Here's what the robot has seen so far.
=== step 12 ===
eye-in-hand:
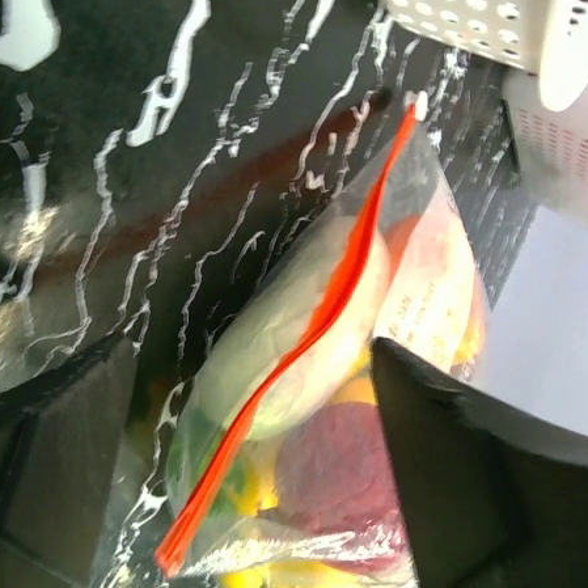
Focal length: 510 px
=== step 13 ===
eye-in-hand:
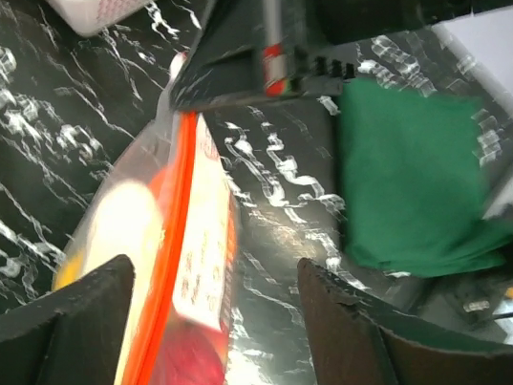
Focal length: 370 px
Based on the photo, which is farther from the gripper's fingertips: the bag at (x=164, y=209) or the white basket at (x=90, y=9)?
the white basket

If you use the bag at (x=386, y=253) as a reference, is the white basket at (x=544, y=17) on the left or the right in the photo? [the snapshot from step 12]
right

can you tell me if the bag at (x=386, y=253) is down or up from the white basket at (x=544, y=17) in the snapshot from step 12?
down

